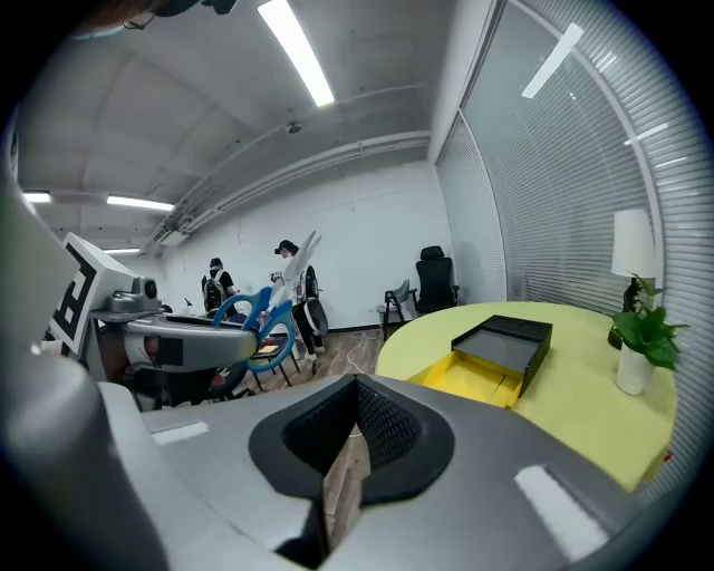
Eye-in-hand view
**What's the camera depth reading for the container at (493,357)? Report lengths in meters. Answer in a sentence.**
The camera is separated from the container at (493,357) by 0.31 meters.

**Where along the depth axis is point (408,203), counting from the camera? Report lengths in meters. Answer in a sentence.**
Point (408,203) sits 2.44 meters from the camera.

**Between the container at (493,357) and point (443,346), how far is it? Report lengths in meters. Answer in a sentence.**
The distance from point (443,346) to the container at (493,357) is 0.22 meters.

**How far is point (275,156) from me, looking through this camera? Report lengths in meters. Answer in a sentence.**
By my estimate, point (275,156) is 2.40 meters from the camera.

